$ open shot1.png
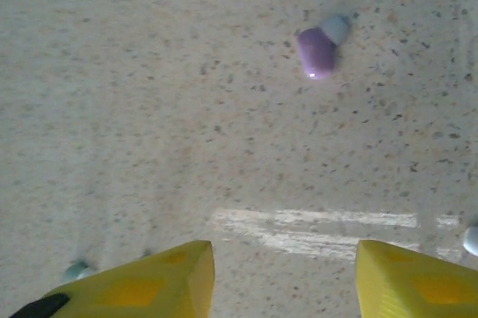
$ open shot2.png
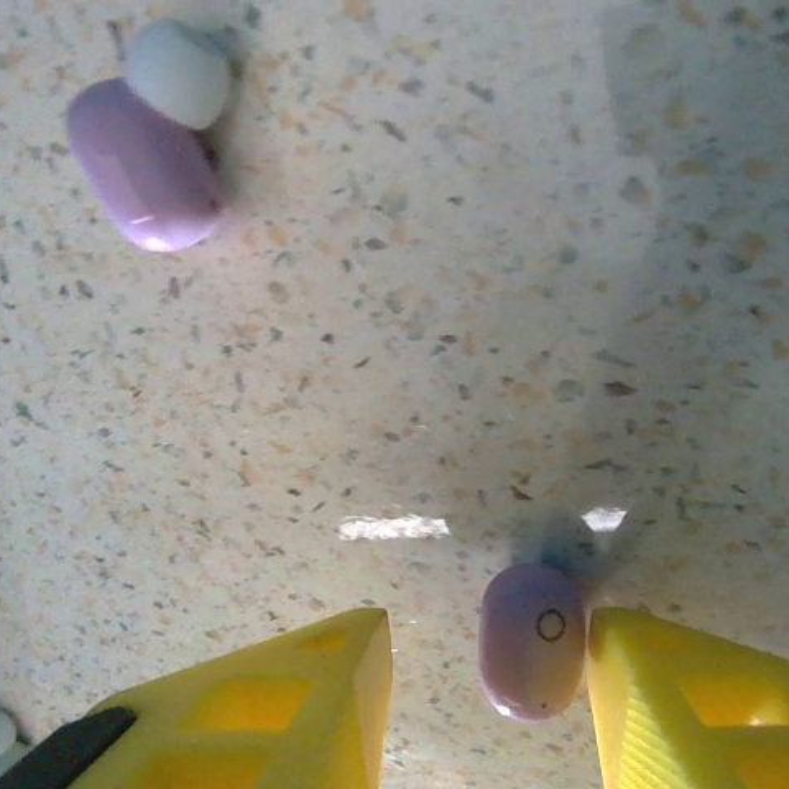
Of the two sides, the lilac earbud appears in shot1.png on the right.
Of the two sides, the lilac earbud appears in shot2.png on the right.
